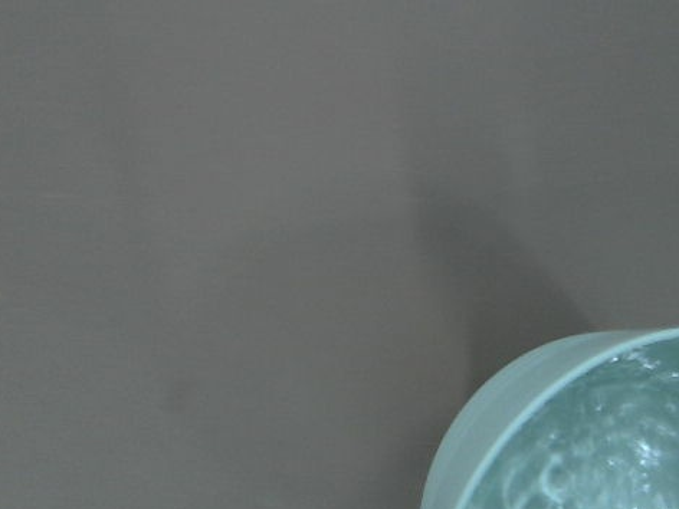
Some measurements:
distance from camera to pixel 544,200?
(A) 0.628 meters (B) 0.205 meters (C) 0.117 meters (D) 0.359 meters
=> (B) 0.205 meters
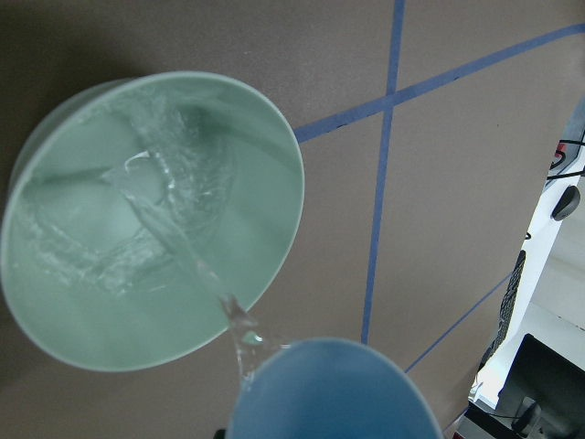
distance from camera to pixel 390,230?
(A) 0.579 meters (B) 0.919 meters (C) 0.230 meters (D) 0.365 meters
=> (D) 0.365 meters
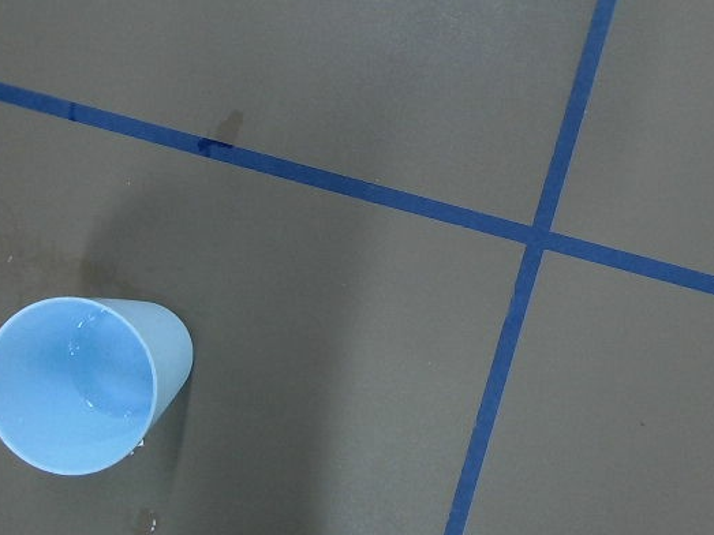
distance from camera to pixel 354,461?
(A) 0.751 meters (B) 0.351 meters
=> (B) 0.351 meters
